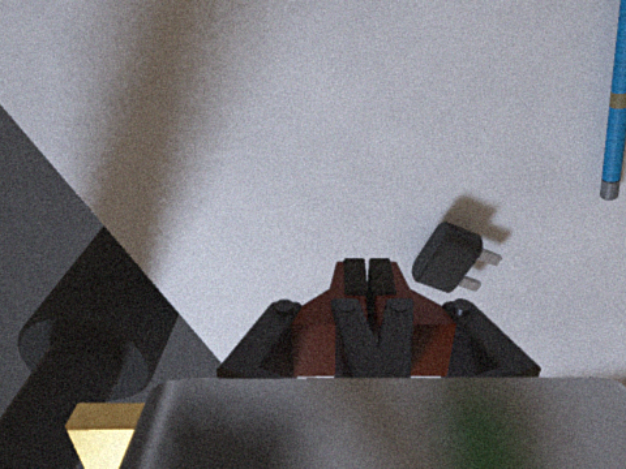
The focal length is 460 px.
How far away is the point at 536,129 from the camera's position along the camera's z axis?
9.22 inches

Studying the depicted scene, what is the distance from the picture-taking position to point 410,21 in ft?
0.69

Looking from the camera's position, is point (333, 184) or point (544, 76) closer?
point (544, 76)

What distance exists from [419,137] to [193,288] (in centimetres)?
17.3

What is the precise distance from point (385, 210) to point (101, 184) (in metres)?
0.16

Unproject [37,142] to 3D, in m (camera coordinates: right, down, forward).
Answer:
(-0.147, -0.049, 0.256)

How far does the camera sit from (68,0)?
21.5cm

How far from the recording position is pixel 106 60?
0.23m

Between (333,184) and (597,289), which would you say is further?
(597,289)

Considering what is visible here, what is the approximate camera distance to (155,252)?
29.3 centimetres

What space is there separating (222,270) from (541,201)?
0.20 meters

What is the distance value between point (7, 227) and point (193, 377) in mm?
829

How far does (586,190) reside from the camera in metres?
0.25

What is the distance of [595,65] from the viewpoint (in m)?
0.21

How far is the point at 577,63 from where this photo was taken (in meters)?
0.21

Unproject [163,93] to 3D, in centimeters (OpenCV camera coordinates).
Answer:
(-7.4, -7.1, 23.6)
